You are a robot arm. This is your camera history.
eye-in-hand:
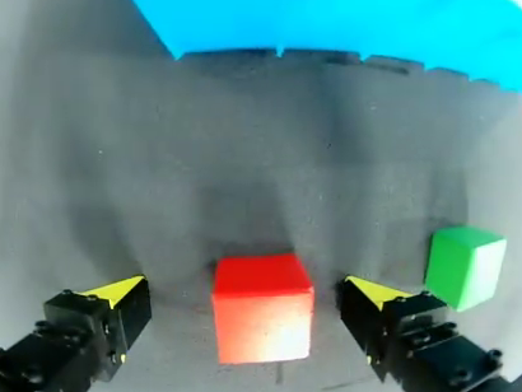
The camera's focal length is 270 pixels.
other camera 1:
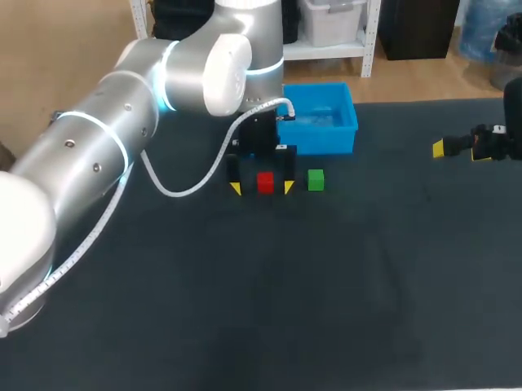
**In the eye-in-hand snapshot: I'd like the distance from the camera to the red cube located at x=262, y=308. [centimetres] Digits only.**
7.4

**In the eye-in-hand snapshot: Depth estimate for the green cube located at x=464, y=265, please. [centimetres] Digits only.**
8.5

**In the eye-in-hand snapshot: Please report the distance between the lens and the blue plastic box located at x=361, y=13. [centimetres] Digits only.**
5.4

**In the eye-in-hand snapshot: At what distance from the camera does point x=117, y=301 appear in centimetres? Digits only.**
7.4

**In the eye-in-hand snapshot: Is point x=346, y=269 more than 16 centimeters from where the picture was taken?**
no

